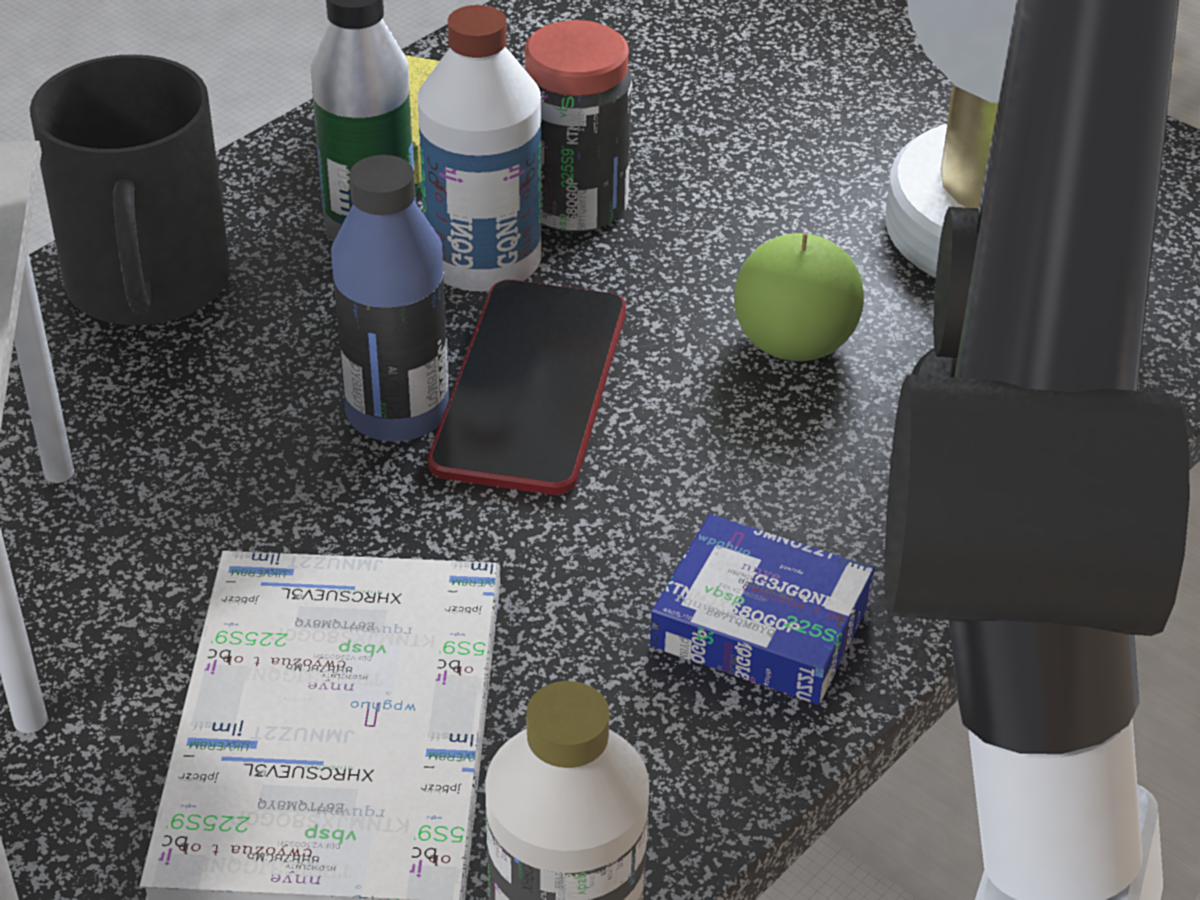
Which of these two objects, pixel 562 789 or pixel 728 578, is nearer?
pixel 562 789

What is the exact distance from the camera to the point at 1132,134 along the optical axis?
67.7 cm

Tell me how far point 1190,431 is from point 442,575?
1.295 feet

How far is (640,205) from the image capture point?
1218 millimetres

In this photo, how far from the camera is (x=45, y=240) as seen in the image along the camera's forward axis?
2.612 meters

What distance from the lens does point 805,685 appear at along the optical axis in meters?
0.939

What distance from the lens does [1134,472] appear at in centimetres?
58.9

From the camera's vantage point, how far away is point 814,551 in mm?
980

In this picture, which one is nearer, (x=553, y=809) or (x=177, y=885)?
(x=553, y=809)

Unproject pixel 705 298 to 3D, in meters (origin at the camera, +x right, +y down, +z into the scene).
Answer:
(0.058, -0.083, 1.156)

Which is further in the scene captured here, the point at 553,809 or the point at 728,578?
the point at 728,578

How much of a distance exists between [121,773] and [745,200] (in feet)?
1.680

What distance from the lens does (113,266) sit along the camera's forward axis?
110.5cm

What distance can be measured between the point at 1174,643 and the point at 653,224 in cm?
56.6

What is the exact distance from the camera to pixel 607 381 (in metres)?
1.104

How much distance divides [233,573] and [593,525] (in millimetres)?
174

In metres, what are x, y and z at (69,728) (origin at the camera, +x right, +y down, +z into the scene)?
(-0.233, 0.122, 0.928)
